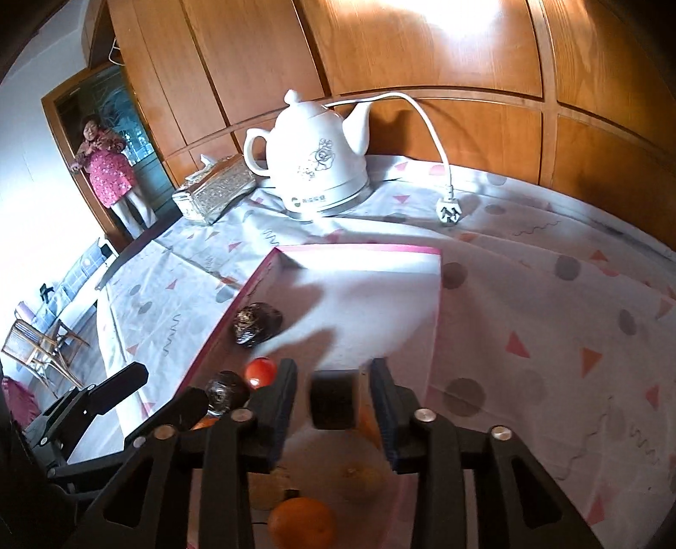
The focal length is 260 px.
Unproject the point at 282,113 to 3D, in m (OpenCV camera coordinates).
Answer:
(-0.080, -0.242, 0.334)

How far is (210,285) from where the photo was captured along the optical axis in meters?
0.334

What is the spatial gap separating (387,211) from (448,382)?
0.814ft

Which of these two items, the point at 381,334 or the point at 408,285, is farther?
the point at 408,285

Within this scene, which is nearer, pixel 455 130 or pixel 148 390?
pixel 148 390

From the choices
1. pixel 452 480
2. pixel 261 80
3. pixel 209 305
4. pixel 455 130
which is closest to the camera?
pixel 452 480

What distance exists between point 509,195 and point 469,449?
1.203ft

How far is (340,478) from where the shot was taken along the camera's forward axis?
0.382 ft

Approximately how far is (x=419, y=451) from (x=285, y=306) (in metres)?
0.215

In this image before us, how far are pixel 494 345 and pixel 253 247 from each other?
0.333 metres

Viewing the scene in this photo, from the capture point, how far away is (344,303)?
0.802 ft

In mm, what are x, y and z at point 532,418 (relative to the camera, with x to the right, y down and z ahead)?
(140, 98, 126)

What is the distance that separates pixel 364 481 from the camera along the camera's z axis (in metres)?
0.111

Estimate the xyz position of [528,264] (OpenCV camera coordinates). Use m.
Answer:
(0.197, -0.015, 0.219)

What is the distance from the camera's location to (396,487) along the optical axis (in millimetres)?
119

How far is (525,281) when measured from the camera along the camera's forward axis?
0.209 m

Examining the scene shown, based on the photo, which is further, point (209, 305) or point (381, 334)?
point (209, 305)

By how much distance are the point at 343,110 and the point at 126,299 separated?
1.802 feet

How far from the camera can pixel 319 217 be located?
1.271 ft

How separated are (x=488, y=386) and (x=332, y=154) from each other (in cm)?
32.3

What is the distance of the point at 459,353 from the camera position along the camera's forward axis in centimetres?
18.1

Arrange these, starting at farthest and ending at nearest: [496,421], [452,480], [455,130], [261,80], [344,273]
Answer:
[261,80]
[455,130]
[344,273]
[496,421]
[452,480]

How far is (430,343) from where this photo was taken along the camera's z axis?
191mm
